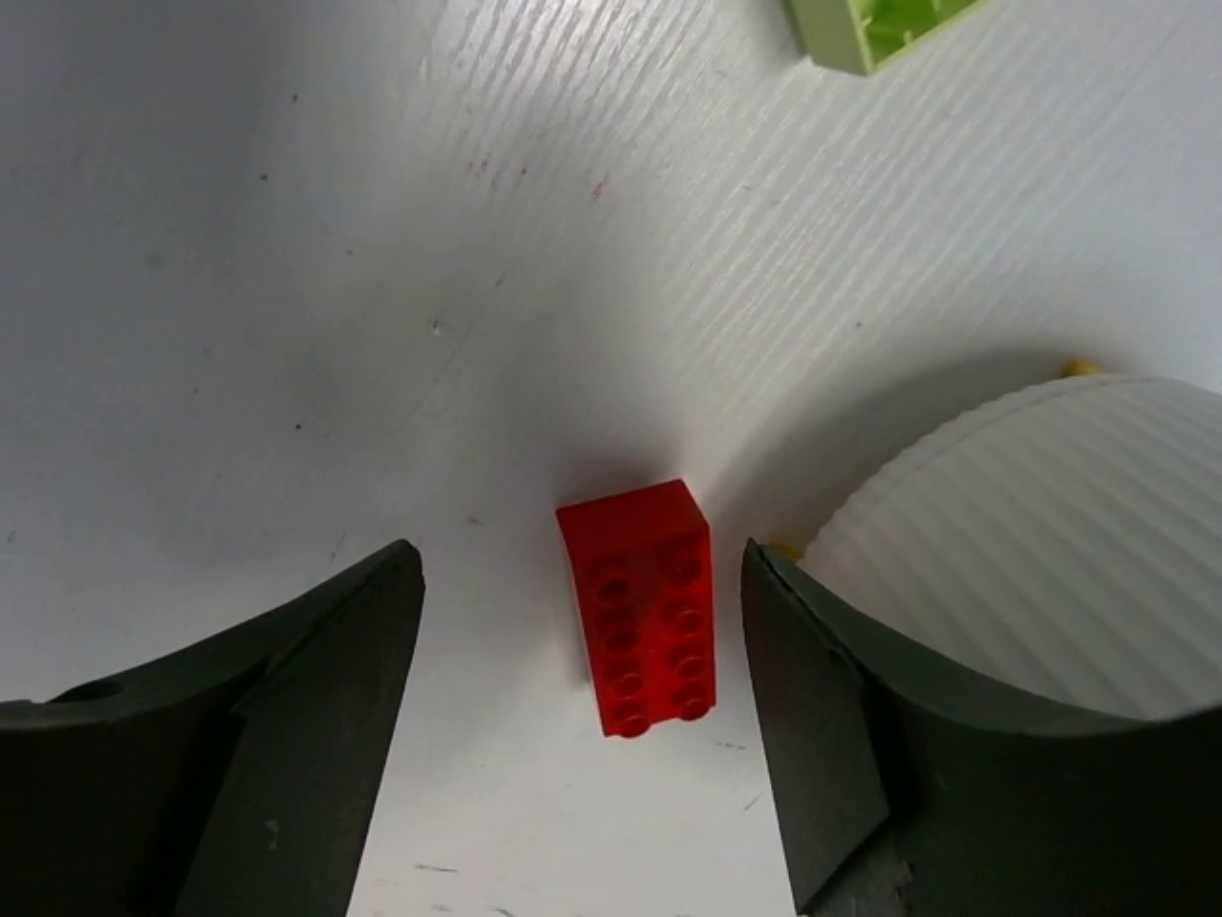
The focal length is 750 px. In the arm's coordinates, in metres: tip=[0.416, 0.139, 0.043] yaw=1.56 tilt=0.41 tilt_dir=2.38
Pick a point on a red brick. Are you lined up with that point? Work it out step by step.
Red brick: at (638, 606)
Where the gripper would land: (550, 479)
Offset right in the image ≈ 0.015 m
Offset up in the image ≈ -0.025 m
Image right, in the arm's axes = (cos(yaw), sin(yaw)) = (cos(1.56), sin(1.56)) = (0.011, 1.000)
Image up, in the arm's axes = (-sin(yaw), cos(yaw)) = (-1.000, 0.011)
Move = offset right × image right + offset up × image up = 0.015 × (0.011, 1.000) + (-0.025) × (-1.000, 0.011) = (0.025, 0.015) m
Target = tip + move = (0.416, 0.139) + (0.025, 0.015) = (0.441, 0.154) m
Distance to move = √(0.025² + 0.015²) = 0.029 m
Lined up (within 0.02 m)? 0.029 ≥ 0.02, so no
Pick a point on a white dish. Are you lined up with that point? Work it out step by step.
White dish: at (1030, 554)
Where the gripper would land: (550, 479)
Offset right in the image ≈ 0.074 m
Offset up in the image ≈ 0.011 m (measured parallel to the ground, though from here the point appears below the landing spot)
Image right, in the arm's axes = (cos(yaw), sin(yaw)) = (cos(1.56), sin(1.56)) = (0.011, 1.000)
Image up, in the arm's axes = (-sin(yaw), cos(yaw)) = (-1.000, 0.011)
Move = offset right × image right + offset up × image up = 0.074 × (0.011, 1.000) + 0.011 × (-1.000, 0.011) = (-0.010, 0.074) m
Target = tip + move = (0.416, 0.139) + (-0.010, 0.074) = (0.406, 0.213) m
Distance to move = √((-0.010)² + 0.074²) = 0.075 m
Lined up (within 0.02 m)? 0.075 ≥ 0.02, so no
